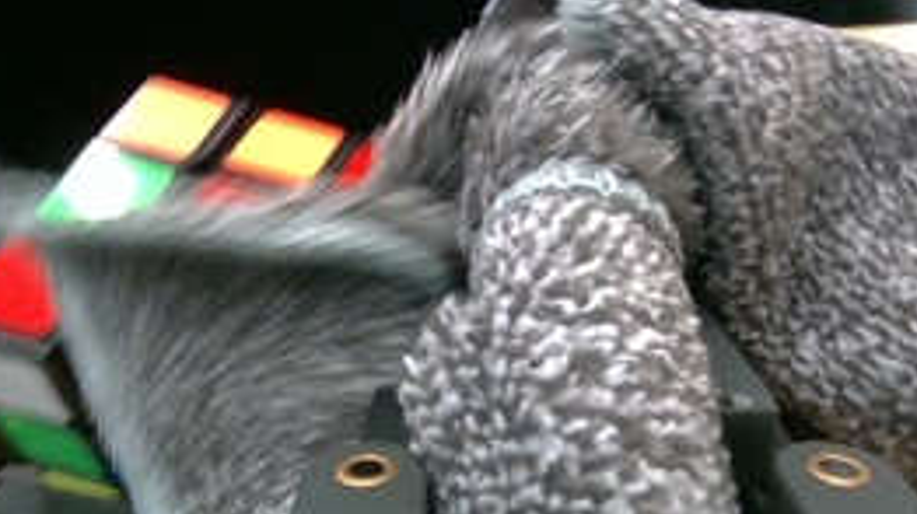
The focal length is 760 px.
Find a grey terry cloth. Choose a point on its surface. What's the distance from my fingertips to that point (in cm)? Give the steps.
Where the fingertips would meet: pixel (555, 348), depth ≈ 11.2 cm
Grey terry cloth: pixel (897, 257), depth ≈ 9.4 cm
Ahead = object depth - fingertip depth = 9.4 - 11.2 = -1.8 cm
Right of the fingertips ≈ 4.1 cm
Down from the fingertips ≈ -1.2 cm
Distance = √(ahead² + right² + down²) = √((-1.8)² + 4.1² + (-1.2)²) = 4.6 cm
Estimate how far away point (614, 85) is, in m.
0.088
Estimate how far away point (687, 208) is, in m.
0.091
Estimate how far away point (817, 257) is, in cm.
9.7
